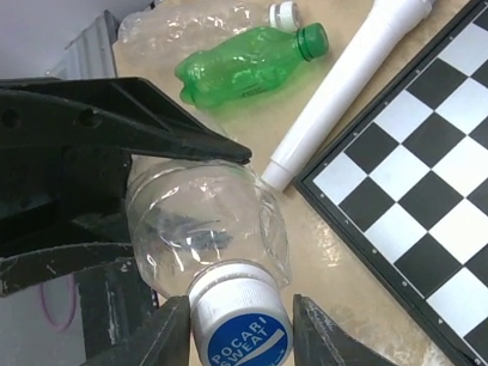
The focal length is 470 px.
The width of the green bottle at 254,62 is 6.0 centimetres.
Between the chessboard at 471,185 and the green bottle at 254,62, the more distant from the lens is the green bottle.
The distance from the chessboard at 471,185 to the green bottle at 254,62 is 24.4 centimetres.
